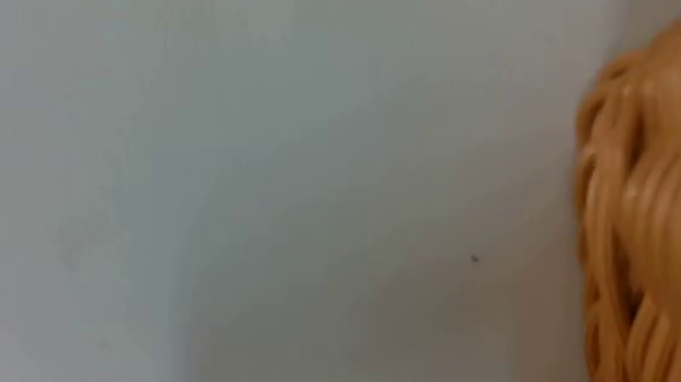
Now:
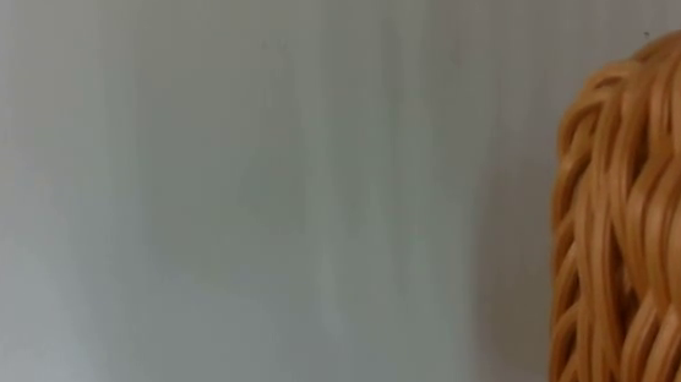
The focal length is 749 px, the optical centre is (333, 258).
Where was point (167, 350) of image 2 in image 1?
out of view
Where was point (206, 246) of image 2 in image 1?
out of view
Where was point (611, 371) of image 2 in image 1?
moved
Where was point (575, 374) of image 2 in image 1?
moved
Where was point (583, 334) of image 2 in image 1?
moved
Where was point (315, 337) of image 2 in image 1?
out of view
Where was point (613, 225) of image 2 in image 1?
moved
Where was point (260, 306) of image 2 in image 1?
out of view
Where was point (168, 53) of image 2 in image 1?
out of view
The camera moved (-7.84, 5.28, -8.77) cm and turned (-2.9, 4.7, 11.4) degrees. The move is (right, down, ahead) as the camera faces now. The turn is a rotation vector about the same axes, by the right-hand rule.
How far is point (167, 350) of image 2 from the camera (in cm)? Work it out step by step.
In image 1: out of view, so can't triangulate
Estimated depth ~ 18.3 cm
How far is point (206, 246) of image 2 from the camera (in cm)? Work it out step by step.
In image 1: out of view, so can't triangulate
Estimated depth ~ 18.0 cm
